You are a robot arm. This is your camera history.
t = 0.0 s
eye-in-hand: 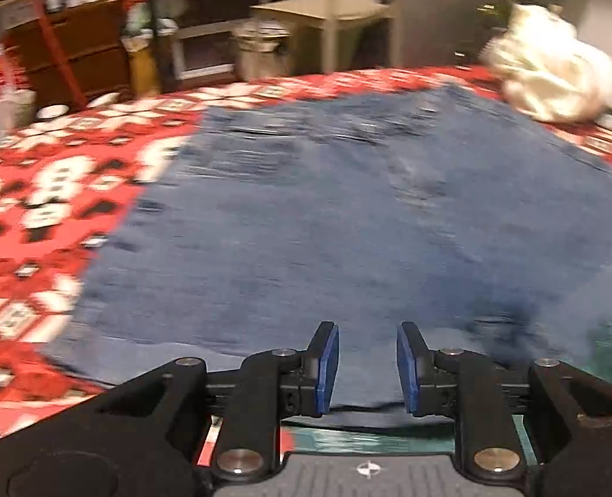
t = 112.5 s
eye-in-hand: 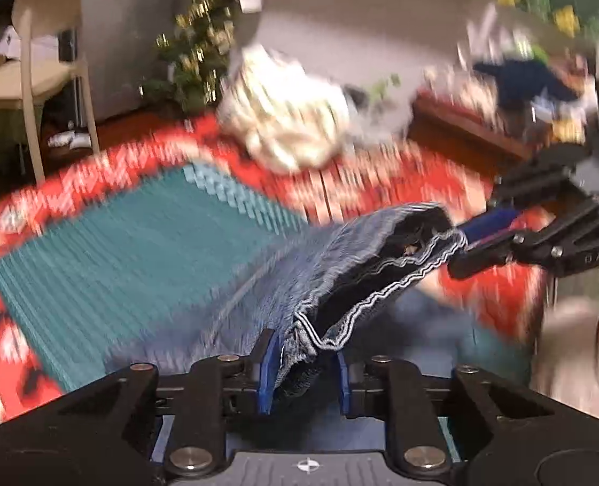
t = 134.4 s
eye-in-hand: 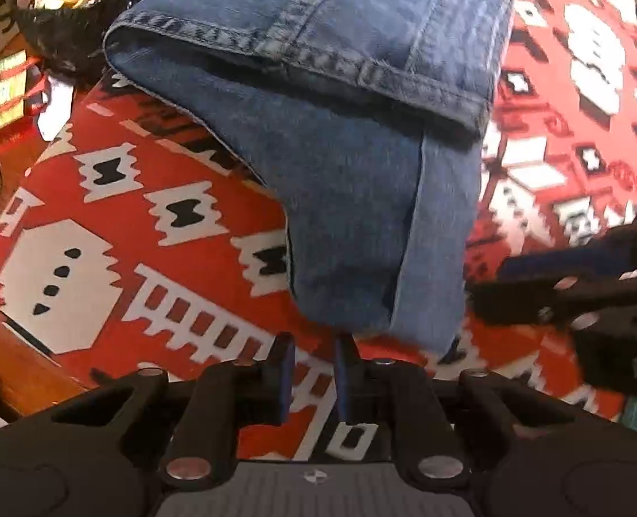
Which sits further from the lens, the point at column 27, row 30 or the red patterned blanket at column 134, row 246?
the point at column 27, row 30
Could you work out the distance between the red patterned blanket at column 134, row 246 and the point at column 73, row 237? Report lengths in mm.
31 millimetres
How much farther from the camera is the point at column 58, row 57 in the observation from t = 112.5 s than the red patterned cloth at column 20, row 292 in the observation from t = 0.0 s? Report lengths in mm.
945 millimetres
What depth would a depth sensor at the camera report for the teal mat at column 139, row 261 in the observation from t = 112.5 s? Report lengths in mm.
348 millimetres
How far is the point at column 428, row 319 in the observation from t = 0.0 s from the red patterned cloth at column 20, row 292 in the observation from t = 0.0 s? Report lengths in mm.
313 millimetres
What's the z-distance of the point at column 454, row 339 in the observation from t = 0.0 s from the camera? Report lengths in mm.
246 millimetres
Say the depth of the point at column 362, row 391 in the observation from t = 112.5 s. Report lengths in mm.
91 millimetres
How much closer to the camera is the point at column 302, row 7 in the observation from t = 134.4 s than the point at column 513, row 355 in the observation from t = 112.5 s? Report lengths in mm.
156 millimetres
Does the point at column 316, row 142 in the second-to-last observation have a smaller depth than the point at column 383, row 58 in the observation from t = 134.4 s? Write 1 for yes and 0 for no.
0
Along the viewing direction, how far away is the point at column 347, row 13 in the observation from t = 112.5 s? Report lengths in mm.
1226 millimetres
